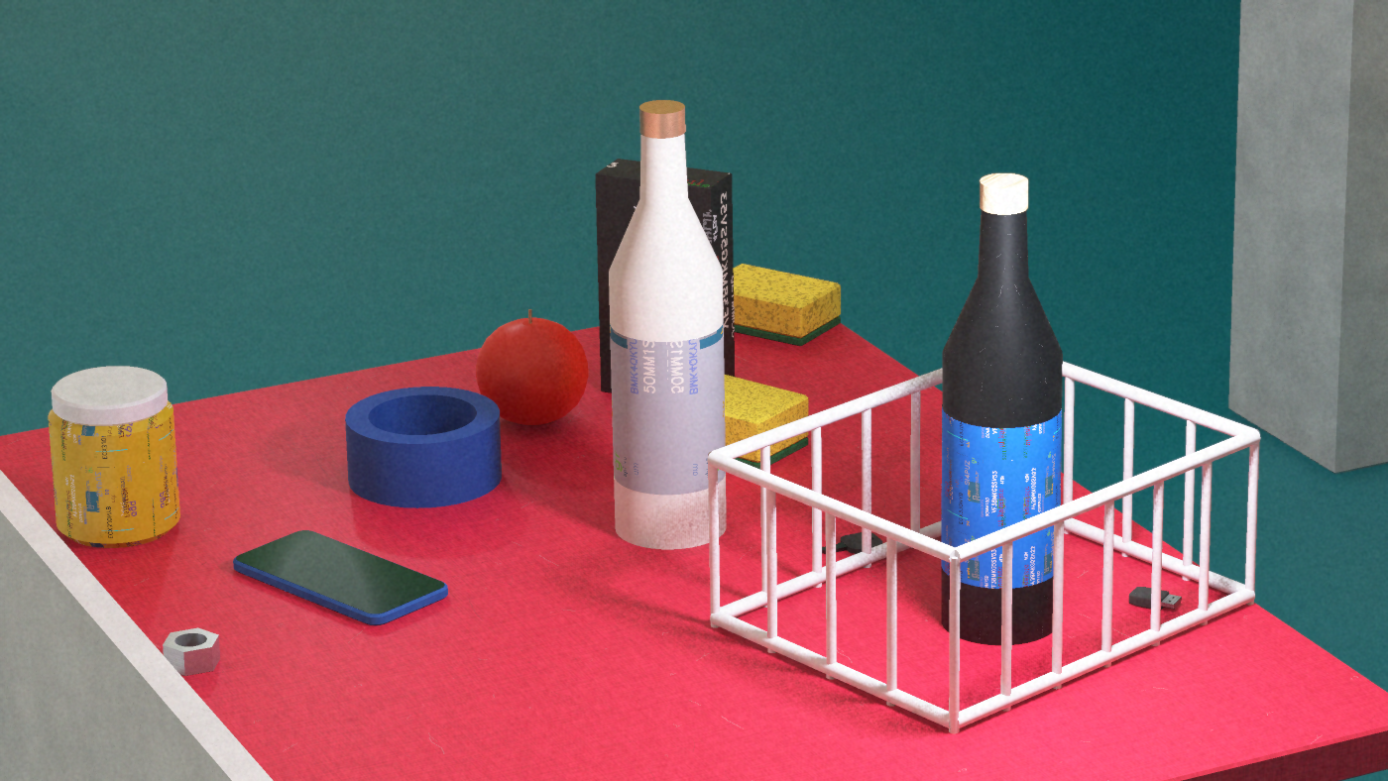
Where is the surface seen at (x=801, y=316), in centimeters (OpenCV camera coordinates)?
(8.1, -5.6, 328.0)

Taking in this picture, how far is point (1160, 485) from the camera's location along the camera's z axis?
8.990 feet

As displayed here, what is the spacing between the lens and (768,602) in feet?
9.083

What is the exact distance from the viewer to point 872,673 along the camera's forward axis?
275.0 cm

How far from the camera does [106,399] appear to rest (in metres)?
2.926

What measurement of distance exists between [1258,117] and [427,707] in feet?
6.904

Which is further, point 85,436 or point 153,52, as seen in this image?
point 153,52

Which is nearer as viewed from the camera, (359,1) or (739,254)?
(739,254)

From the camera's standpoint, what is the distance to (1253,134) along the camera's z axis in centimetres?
462.9

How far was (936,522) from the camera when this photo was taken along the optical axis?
2946mm

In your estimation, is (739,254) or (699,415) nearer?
(699,415)

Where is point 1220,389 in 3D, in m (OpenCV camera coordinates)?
(0.586, -0.002, 4.840)

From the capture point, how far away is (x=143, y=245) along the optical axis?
5.346m

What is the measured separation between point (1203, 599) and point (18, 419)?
7.494 ft

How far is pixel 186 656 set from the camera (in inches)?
108.61

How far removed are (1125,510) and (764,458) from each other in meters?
0.262

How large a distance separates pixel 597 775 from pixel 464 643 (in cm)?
21.2
